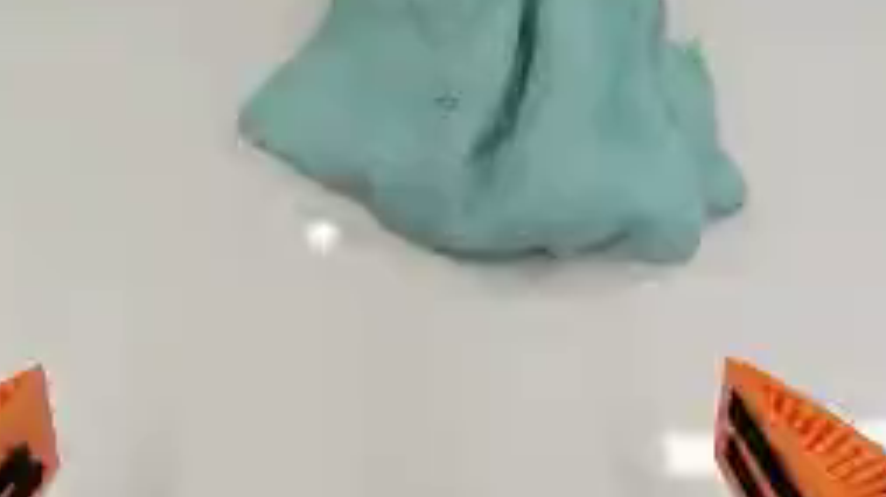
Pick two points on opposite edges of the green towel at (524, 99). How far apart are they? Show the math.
Real size ~ 20.8 cm
Endpoints: (333, 0), (737, 209)
Apparent size = sqrt((737 - 333)**2 + (209 - 0)**2) = 455 px
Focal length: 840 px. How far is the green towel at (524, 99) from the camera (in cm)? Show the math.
Depth = focal length * real size / apparent size = 840 * 20.8 / 455 = 38.4 cm
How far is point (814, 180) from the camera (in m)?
0.369
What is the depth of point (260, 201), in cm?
35.6
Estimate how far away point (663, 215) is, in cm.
33.1
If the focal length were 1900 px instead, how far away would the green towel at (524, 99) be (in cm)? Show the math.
Depth = focal length * real size / apparent size = 1900 * 20.8 / 455 = 86.9 cm
